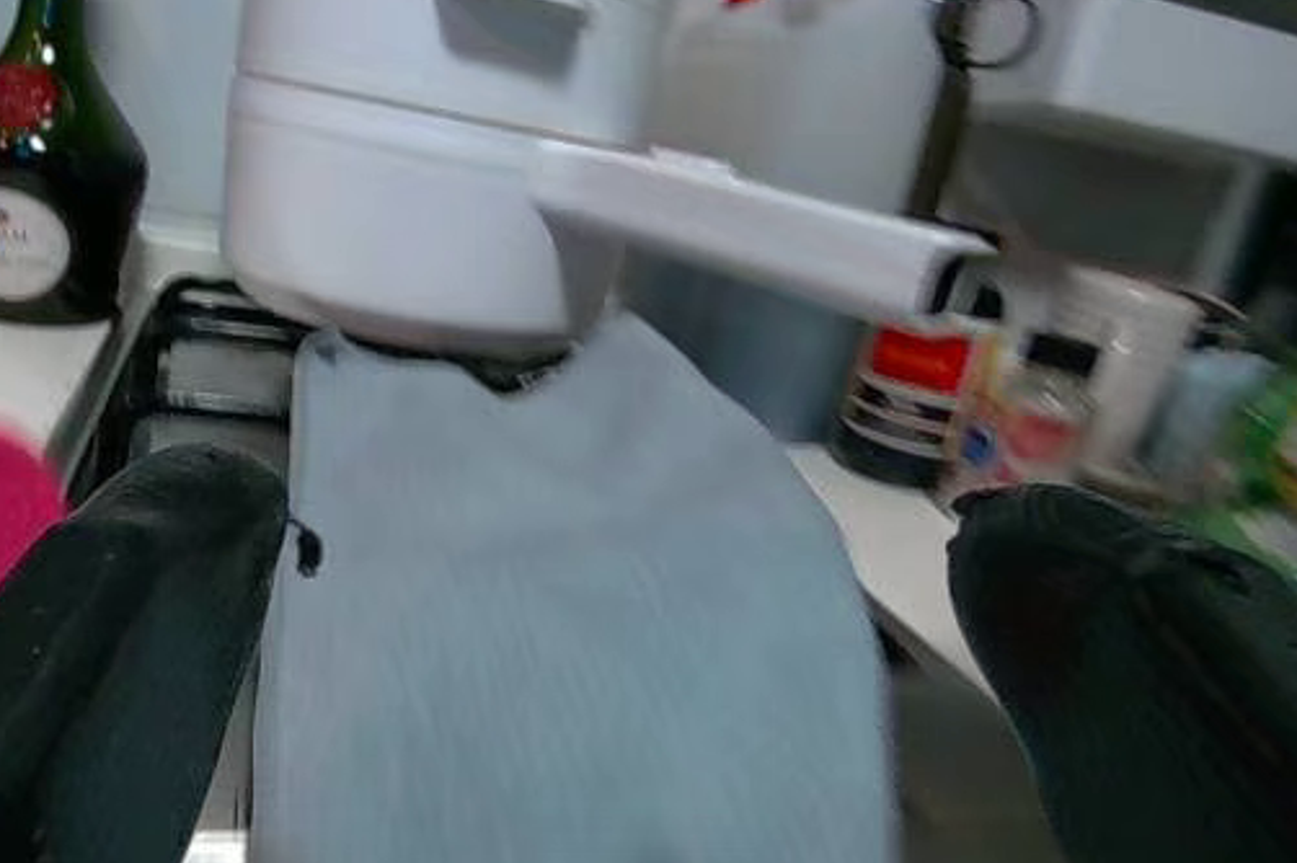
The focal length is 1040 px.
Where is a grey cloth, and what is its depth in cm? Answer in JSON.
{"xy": [574, 789], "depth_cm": 18.6}
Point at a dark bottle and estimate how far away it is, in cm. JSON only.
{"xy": [40, 164], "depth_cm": 49.9}
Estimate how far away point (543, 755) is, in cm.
19.0
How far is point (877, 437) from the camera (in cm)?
53.8
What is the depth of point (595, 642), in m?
0.214
